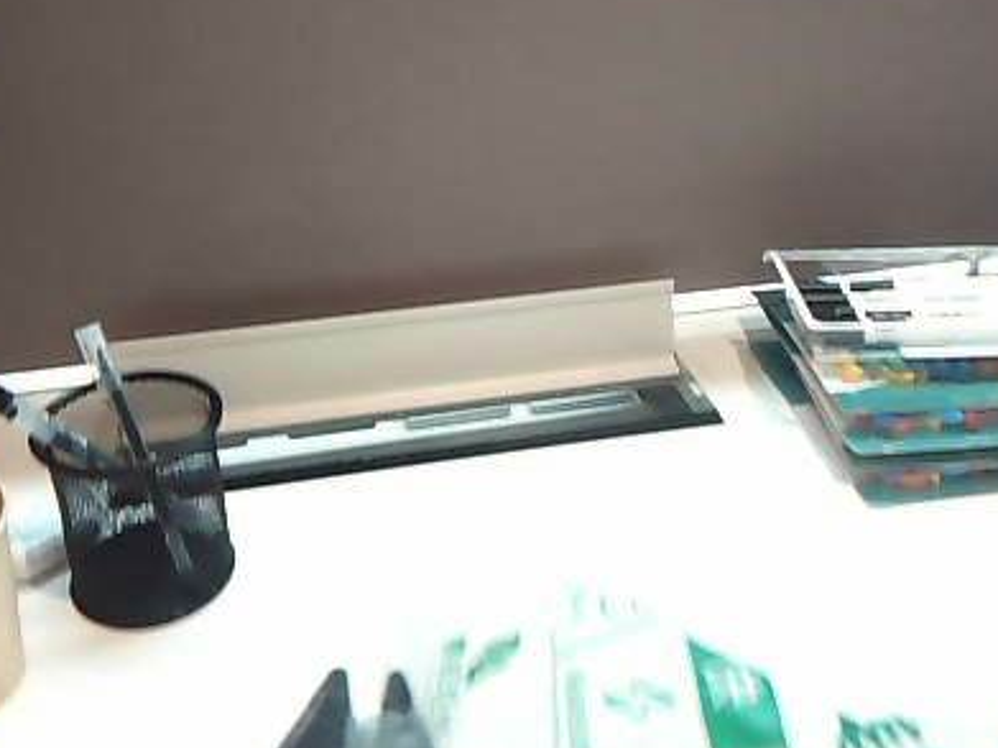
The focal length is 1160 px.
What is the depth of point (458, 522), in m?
0.642
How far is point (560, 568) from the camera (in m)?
0.608
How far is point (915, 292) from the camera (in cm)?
71.9
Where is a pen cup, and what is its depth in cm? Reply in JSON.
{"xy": [144, 522], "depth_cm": 56.7}
